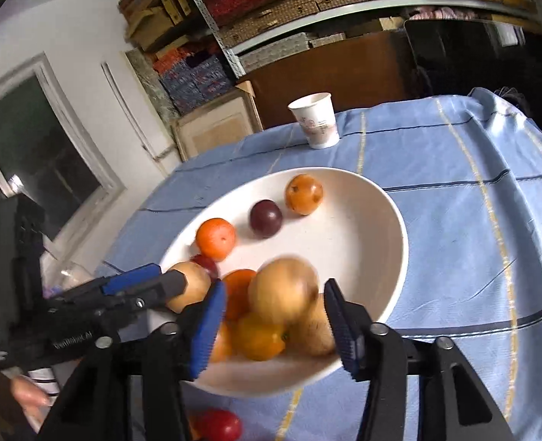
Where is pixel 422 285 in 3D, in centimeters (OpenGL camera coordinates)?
(11.7, -5.0, -15.0)

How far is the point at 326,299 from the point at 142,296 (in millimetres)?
107

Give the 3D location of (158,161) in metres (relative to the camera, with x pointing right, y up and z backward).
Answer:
(-0.763, 0.403, -1.419)

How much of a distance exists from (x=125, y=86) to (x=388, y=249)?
167.8 cm

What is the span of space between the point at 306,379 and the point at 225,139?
1.376 m

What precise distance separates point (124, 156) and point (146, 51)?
79.9cm

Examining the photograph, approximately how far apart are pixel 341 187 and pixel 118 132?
1.469 meters

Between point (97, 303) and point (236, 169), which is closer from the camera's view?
point (97, 303)

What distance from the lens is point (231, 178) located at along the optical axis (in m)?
0.441

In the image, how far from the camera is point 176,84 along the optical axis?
133.7 cm

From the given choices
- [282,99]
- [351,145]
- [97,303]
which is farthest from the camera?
[282,99]

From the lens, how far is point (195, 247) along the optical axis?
0.284 m

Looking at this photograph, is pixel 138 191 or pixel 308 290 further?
pixel 138 191

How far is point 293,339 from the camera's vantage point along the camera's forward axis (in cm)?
13.8

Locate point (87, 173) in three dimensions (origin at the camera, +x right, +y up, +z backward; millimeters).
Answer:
(-1107, 287, -1071)

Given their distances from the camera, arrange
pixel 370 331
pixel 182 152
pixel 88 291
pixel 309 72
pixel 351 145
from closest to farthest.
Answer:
pixel 370 331
pixel 88 291
pixel 351 145
pixel 309 72
pixel 182 152

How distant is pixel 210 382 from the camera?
0.130 m

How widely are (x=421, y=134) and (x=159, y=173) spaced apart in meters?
1.518

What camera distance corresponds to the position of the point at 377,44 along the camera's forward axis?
759mm

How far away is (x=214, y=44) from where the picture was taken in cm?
116.6

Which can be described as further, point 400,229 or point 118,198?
point 118,198

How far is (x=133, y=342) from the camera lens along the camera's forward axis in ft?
0.230

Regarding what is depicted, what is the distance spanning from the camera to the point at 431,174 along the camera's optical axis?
0.227 meters
